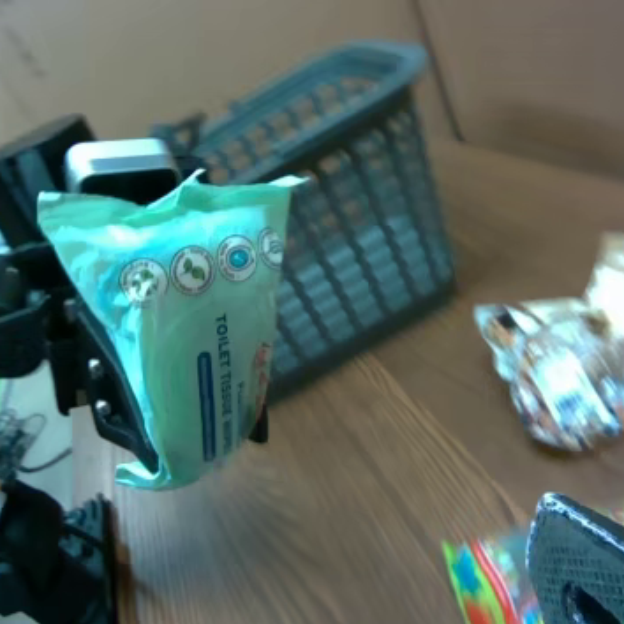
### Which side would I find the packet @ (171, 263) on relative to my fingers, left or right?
left

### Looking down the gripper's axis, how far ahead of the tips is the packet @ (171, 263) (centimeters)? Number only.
8.7

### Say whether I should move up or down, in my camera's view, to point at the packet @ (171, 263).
up

